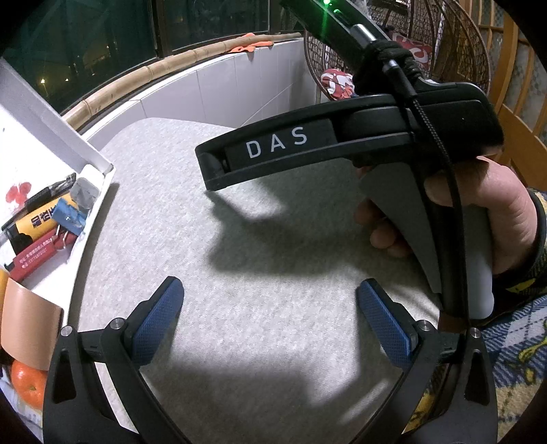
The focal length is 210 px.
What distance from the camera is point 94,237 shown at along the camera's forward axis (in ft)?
0.426

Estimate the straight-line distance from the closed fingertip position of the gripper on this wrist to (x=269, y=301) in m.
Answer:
0.021

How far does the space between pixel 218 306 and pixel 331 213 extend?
0.316ft

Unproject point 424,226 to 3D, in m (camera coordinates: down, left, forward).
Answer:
(0.001, -0.078, 0.087)

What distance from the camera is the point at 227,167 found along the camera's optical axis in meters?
0.074

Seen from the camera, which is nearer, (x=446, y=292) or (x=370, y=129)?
(x=370, y=129)

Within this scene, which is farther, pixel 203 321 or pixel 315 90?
pixel 315 90

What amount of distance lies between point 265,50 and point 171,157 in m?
0.815

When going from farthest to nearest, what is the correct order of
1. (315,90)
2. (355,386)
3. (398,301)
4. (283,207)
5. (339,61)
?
1. (315,90)
2. (339,61)
3. (283,207)
4. (398,301)
5. (355,386)

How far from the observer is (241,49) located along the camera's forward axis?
1.826ft

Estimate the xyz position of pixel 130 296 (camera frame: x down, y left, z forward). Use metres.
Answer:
(0.045, 0.089, 0.108)

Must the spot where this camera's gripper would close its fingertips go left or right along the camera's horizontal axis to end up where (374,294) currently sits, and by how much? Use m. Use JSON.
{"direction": "right", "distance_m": 0.052}

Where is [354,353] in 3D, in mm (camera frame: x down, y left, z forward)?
(69, -45, 94)

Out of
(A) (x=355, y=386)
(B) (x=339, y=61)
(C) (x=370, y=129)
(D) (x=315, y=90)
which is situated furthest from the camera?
(D) (x=315, y=90)

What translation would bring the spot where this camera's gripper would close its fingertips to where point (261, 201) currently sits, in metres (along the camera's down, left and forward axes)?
(-0.052, 0.006, 0.020)

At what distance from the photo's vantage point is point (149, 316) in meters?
0.074

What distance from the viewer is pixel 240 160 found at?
0.071 metres

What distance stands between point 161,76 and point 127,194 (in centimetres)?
43.4

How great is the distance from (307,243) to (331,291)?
34mm

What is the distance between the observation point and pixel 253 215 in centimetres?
14.3

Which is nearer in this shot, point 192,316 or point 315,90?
point 192,316

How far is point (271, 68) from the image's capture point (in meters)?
0.765

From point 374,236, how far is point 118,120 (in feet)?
1.464

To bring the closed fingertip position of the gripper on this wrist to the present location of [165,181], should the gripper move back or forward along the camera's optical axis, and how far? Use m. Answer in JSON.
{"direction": "forward", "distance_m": 0.032}

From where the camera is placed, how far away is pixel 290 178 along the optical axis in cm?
16.5

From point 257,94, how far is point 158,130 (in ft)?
2.267

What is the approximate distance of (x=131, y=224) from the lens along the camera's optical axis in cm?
13.8
